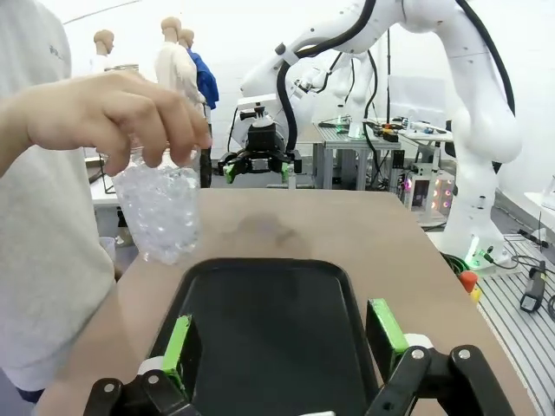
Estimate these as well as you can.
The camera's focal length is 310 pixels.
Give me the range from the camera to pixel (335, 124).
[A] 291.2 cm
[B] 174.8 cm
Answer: [A]
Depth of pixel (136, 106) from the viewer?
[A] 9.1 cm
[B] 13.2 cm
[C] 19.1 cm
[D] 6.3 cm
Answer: [C]
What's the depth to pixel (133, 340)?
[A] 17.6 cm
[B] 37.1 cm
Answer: [B]
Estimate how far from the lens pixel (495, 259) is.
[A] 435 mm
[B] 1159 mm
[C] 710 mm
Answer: [C]
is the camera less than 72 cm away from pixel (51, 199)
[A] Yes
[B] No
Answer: [A]
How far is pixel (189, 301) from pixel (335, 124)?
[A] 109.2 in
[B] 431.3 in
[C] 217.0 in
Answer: [A]
